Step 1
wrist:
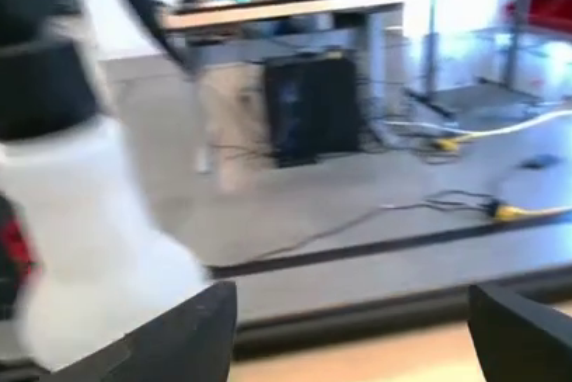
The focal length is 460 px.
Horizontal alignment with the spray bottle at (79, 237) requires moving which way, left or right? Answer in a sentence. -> The side of the gripper that the spray bottle at (79, 237) is on is the left.
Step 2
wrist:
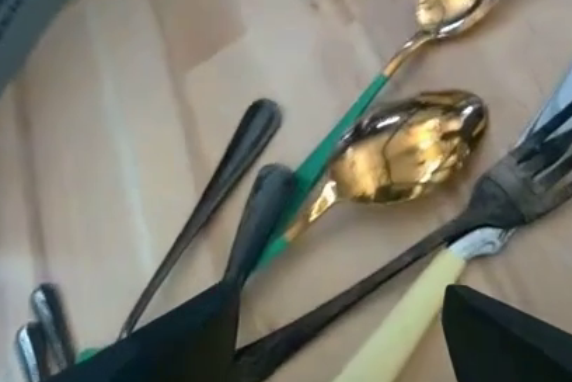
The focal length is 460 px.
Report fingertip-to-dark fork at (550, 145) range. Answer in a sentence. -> Measured from the fingertips, the dark fork at (550, 145) is 0.108 meters away.
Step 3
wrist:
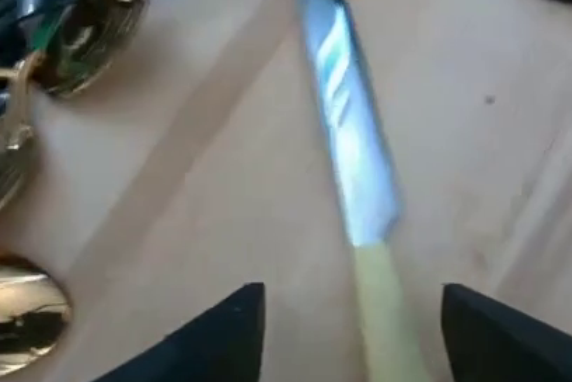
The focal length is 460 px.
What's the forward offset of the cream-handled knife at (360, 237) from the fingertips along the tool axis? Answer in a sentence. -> Only counting the approach direction, the cream-handled knife at (360, 237) is forward of the fingertip plane by 0.025 meters.
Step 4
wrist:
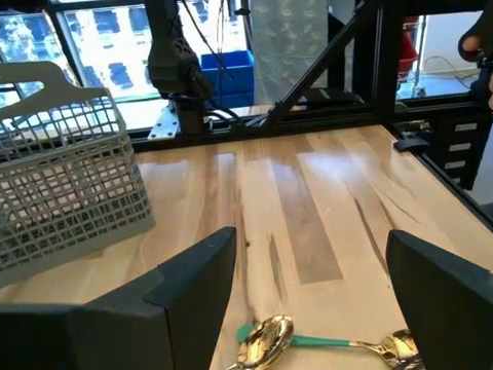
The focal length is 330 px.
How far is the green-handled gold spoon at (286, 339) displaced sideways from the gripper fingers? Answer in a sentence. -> The left/right gap between the gripper fingers and the green-handled gold spoon at (286, 339) measures 0.008 meters left.
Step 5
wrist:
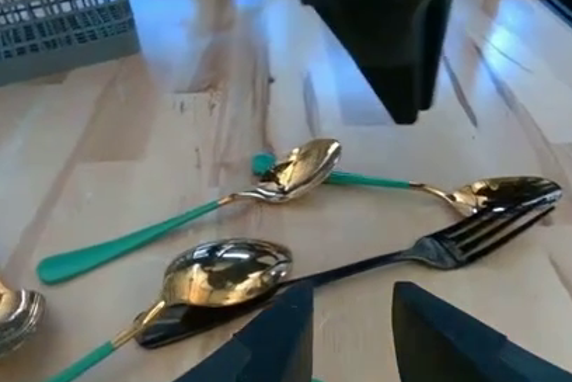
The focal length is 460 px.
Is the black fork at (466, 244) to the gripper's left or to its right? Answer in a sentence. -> With the gripper as reference, the black fork at (466, 244) sits to the right.
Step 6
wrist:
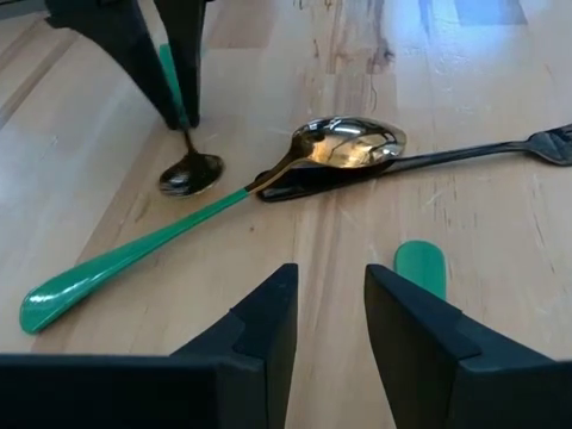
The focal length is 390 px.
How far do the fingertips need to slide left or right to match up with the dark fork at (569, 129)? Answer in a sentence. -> Taken left-right from the claw, the dark fork at (569, 129) is located 0.134 meters right.
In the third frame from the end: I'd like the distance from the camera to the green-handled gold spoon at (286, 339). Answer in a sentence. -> The estimated depth of the green-handled gold spoon at (286, 339) from the camera is 0.271 meters.
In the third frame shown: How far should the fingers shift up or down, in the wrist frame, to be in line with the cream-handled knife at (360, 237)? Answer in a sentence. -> According to the wrist camera, the cream-handled knife at (360, 237) sits relative to the claw's center line at 0.008 meters up.
